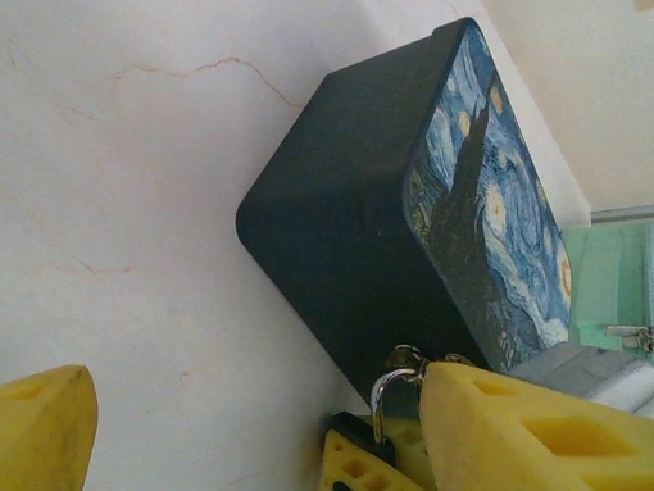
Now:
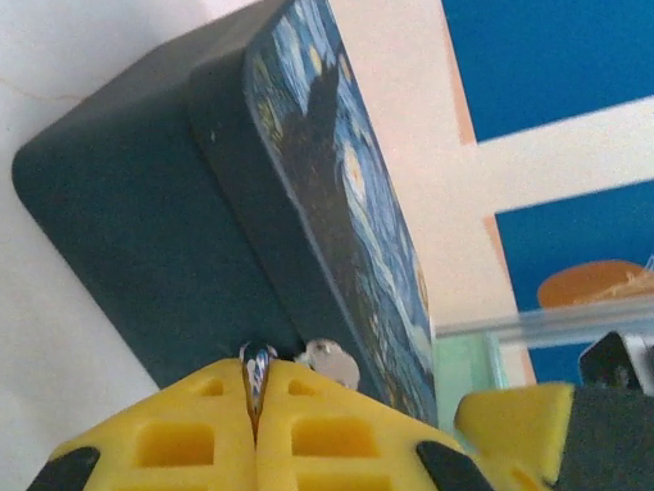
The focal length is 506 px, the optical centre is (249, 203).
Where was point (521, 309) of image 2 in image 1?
out of view
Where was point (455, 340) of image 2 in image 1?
[611, 228]
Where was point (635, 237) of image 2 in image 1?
out of view
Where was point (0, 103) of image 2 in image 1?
[156, 88]
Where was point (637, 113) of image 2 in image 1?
out of view
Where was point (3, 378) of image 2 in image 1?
[180, 289]
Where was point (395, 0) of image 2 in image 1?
out of view
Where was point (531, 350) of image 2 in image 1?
out of view
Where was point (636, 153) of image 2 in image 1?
out of view
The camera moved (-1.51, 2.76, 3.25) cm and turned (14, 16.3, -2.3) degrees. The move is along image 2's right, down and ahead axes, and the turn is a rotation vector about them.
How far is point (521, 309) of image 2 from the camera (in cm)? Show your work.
In image 1: out of view, so can't triangulate
Depth by eye ≈ 79.6 cm
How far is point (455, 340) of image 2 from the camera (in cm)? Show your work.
In image 1: (611, 228)
Lens distortion: small
Without the rotation = (611, 228) rotated by (-14, -16.3, 2.3) degrees = (432, 355)
Shift in x = 432 - 455 = -23 px
Pixels from centre = 432 - 249 = 183 px
Depth = (focal length * move right - pixels from centre * move ahead) / shift = (506 * (-1.51) - 183 * 3.25) / (-23) = (-764.06 - 594.75) / (-23) = -1358.81 / (-23) = 59.1 cm
